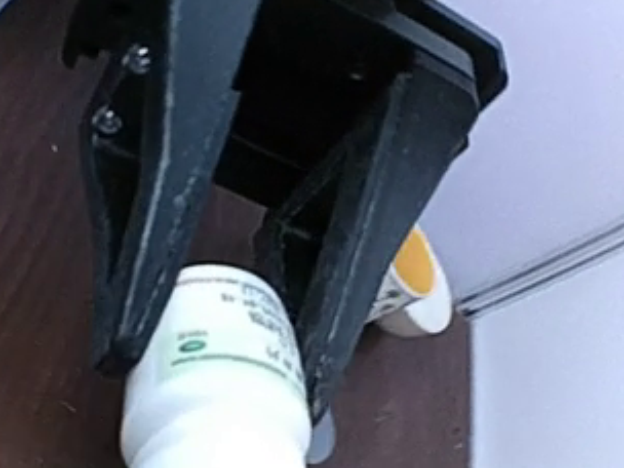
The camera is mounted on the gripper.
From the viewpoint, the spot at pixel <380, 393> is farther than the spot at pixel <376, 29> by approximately 57.7 cm.
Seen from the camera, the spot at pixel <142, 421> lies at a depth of 9.6 cm.
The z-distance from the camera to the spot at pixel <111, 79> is 14.8 cm.
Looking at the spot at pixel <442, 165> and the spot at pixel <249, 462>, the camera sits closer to the spot at pixel <249, 462>.
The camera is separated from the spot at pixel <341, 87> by 15.3 cm.
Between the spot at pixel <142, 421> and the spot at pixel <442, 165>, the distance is 7.7 cm.
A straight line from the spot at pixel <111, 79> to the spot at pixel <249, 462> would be 9.6 cm long.
